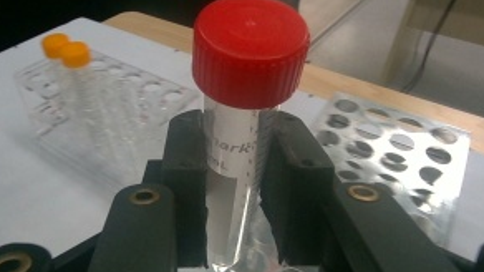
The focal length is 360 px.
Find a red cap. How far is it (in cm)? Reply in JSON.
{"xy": [252, 34], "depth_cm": 6.3}
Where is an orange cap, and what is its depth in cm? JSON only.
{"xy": [57, 40], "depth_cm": 27.0}
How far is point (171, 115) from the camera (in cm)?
28.6
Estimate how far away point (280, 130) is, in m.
0.092
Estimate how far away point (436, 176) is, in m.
0.229
